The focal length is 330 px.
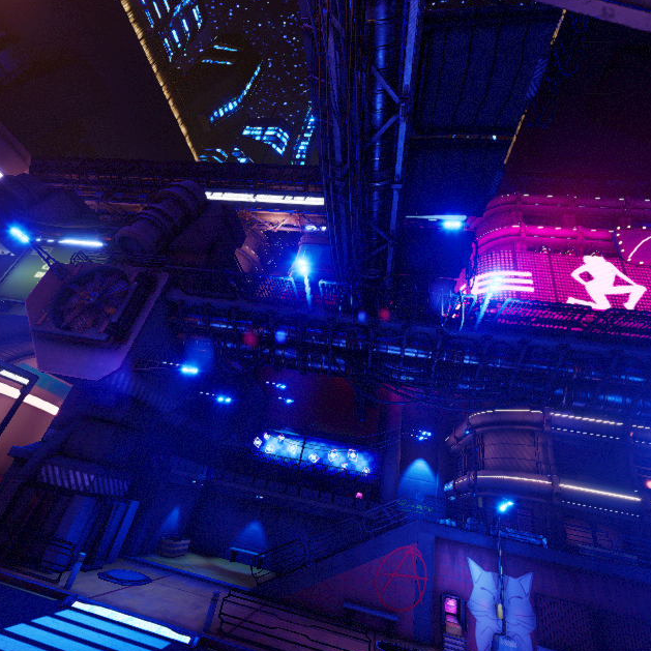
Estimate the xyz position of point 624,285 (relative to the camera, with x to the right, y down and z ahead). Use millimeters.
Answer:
(24844, -3367, 27397)

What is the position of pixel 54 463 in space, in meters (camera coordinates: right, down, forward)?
(-12.85, 6.52, 15.77)

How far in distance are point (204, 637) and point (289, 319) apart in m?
12.2

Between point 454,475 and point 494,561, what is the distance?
777 inches

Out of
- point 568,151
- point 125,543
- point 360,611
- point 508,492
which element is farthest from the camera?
point 568,151

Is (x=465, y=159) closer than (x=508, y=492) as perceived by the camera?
Yes

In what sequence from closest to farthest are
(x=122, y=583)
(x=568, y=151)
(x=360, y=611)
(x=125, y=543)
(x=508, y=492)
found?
(x=122, y=583), (x=360, y=611), (x=125, y=543), (x=508, y=492), (x=568, y=151)

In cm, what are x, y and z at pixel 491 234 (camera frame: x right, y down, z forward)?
(1693, -933, 3378)

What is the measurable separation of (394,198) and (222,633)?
51.8 feet

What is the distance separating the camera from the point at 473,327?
1444 cm

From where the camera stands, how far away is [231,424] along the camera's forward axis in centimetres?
2763

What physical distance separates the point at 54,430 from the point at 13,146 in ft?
173

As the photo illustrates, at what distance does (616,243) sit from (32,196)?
5285 centimetres

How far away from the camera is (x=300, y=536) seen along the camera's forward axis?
74.0 feet

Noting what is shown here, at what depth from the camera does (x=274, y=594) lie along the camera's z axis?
15960mm

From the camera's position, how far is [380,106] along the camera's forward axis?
30.4 feet

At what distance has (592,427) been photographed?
23056mm

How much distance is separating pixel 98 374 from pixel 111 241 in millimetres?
17219

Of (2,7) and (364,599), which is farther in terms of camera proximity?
(2,7)

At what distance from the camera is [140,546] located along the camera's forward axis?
18.4 metres

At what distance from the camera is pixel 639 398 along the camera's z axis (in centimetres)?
1417

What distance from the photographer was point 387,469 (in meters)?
29.3

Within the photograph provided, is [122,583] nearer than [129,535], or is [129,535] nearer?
[122,583]
